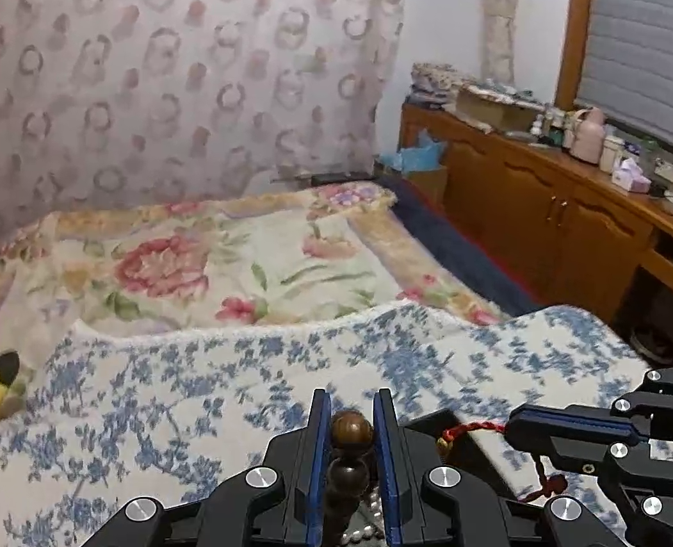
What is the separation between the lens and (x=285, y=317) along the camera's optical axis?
2.645 feet

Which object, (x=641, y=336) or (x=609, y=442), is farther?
(x=641, y=336)

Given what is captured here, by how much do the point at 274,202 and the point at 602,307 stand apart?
122.2cm

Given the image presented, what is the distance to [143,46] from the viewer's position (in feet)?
4.66

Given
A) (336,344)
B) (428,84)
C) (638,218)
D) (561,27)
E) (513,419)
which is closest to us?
(513,419)

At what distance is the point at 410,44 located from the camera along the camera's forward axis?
1.92m

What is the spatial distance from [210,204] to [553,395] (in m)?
1.18

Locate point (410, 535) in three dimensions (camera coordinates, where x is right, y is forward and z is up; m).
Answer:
(0.014, 0.062, -0.050)

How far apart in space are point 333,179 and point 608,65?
157.2 centimetres

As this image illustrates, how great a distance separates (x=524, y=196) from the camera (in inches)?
57.38

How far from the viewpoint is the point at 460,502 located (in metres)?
0.07

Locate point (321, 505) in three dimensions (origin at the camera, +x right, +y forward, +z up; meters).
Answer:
(-0.004, 0.078, -0.052)

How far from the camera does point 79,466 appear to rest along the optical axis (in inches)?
8.34

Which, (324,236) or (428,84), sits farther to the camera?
(428,84)

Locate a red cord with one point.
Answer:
(487, 426)

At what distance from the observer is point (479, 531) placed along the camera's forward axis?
0.06m

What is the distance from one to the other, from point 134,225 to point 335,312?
2.381ft

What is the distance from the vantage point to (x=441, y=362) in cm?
33.1
